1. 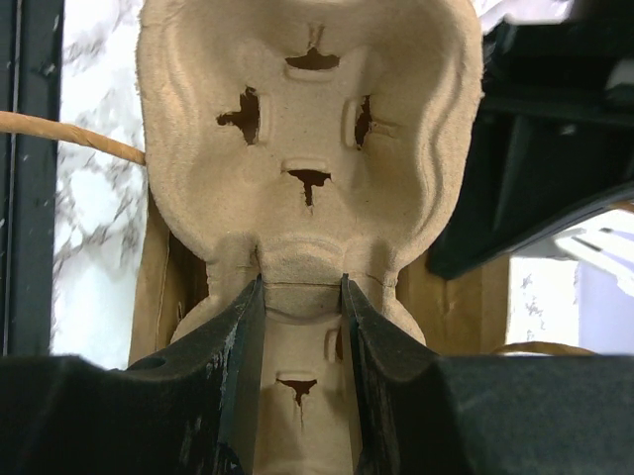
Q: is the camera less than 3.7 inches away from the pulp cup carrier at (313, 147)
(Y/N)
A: N
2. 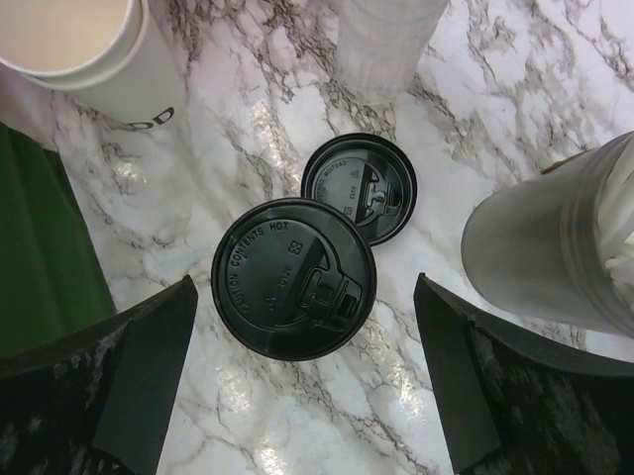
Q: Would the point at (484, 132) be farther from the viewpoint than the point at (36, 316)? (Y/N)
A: Y
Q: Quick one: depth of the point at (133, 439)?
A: 3.9 inches
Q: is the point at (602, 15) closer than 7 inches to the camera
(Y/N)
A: N
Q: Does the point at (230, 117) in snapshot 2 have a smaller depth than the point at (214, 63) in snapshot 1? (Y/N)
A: N
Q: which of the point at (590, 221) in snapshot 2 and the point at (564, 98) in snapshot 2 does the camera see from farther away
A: The point at (564, 98) in snapshot 2
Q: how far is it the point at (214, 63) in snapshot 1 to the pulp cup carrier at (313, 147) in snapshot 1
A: 1.8 inches
